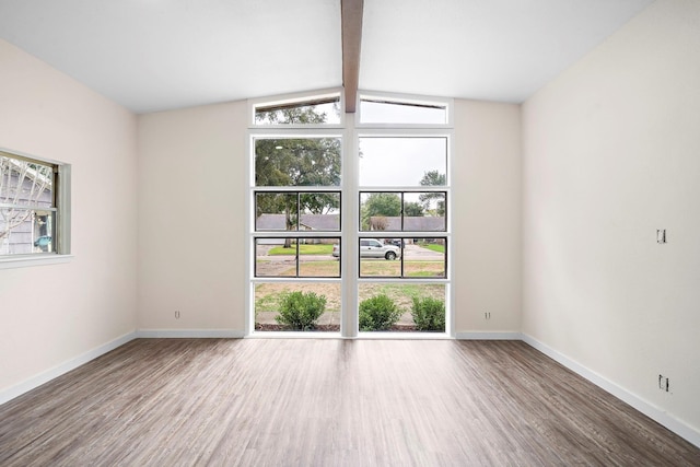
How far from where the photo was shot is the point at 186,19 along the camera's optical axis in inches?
120

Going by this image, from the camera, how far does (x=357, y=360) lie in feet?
13.4

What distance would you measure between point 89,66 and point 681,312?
5.33m

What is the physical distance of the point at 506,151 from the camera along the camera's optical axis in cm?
489

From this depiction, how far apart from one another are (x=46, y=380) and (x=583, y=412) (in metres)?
4.63

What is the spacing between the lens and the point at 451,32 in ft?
11.2

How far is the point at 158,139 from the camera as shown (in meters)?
4.87

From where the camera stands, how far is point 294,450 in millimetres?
2377

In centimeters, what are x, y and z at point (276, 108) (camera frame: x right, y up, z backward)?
(-100, 169, -505)

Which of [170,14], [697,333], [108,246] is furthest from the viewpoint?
[108,246]

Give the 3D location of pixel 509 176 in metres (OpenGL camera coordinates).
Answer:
(2.08, 0.74, -4.88)

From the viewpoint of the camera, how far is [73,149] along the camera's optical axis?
380cm

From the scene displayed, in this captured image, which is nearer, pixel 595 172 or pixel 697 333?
pixel 697 333

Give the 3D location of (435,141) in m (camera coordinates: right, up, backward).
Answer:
(1.16, 1.24, -5.05)

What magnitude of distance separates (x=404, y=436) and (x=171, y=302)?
3.59 m

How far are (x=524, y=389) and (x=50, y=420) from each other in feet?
12.4

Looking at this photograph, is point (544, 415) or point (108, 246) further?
point (108, 246)

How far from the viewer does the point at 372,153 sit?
16.5 feet

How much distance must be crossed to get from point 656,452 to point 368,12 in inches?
150

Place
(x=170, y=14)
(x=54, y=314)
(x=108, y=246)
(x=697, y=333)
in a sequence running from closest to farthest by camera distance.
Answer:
1. (x=697, y=333)
2. (x=170, y=14)
3. (x=54, y=314)
4. (x=108, y=246)

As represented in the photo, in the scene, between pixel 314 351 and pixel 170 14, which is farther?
pixel 314 351

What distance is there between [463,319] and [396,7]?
12.0ft

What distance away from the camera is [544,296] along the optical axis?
14.3 ft
